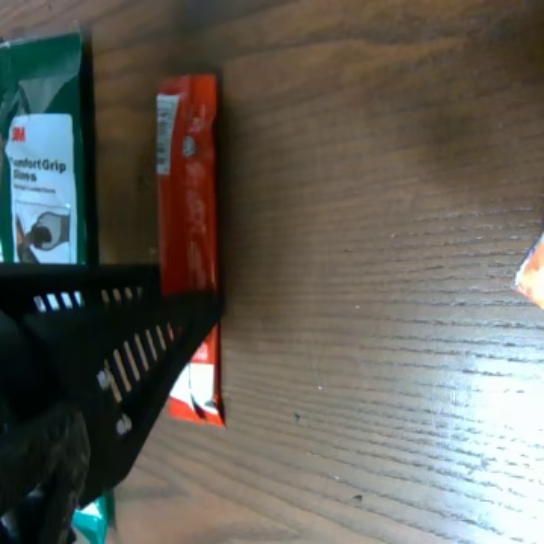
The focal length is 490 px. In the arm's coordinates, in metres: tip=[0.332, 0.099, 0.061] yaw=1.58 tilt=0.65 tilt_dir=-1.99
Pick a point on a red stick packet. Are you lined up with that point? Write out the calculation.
Red stick packet: at (188, 92)
Spot straight below the gripper: (461, 347)
Gap right in the picture ≈ -0.116 m
Gap up in the picture ≈ 0.088 m
Picture right, in the arm's axes = (cos(yaw), sin(yaw)) = (cos(1.58), sin(1.58)) = (-0.009, 1.000)
Picture up, in the arm's axes = (-sin(yaw), cos(yaw)) = (-1.000, -0.009)
Move = gap right * picture right + gap up * picture up = -0.116 * (-0.009, 1.000) + 0.088 * (-1.000, -0.009) = (-0.087, -0.117) m
Target = tip + move = (0.332, 0.099) + (-0.087, -0.117) = (0.245, -0.018) m
Distance to move = sqrt((-0.087)^2 + (-0.117)^2) = 0.146 m
Lined up (within 0.02 m)? 0.146 >= 0.02, so no
